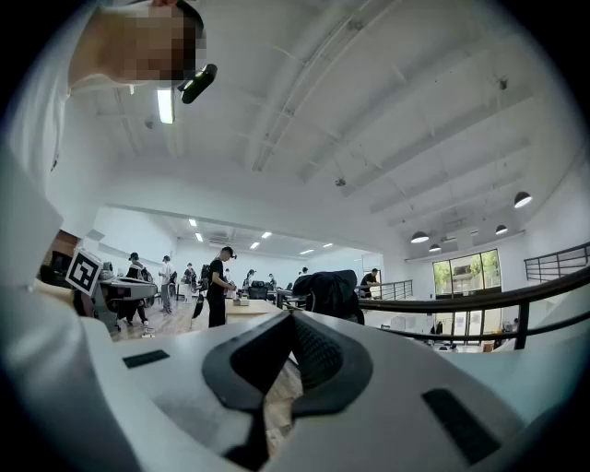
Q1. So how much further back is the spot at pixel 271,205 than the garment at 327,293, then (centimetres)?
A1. 218 cm.

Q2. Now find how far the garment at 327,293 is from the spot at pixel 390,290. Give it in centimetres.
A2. 568 cm.

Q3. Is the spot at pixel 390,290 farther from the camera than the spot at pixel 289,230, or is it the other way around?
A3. The spot at pixel 390,290.

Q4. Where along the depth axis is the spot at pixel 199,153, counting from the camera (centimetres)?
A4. 217 cm.

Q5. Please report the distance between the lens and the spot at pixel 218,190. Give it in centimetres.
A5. 229 cm.

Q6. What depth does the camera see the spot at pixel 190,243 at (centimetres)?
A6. 549 cm.

